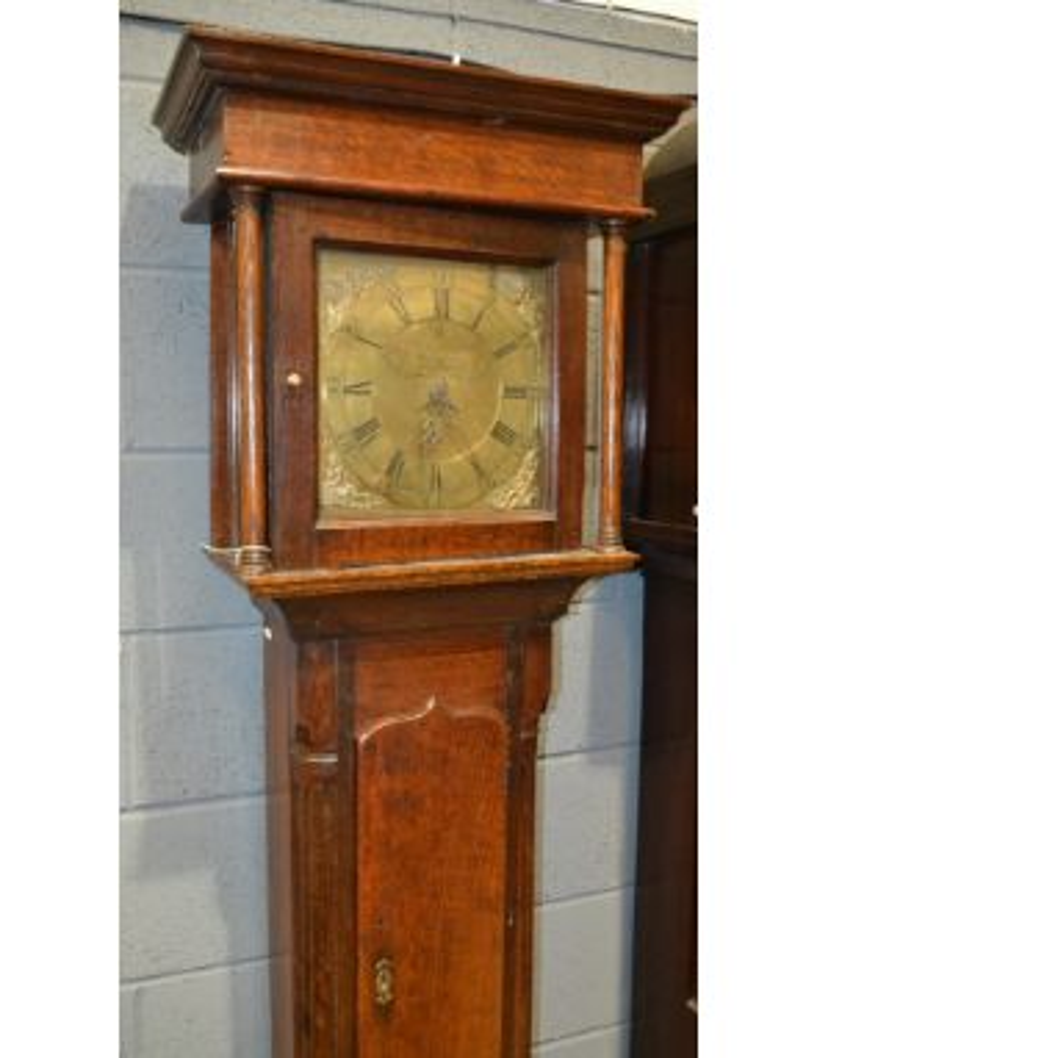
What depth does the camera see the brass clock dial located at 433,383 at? 1.47 m
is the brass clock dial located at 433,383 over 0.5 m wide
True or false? False
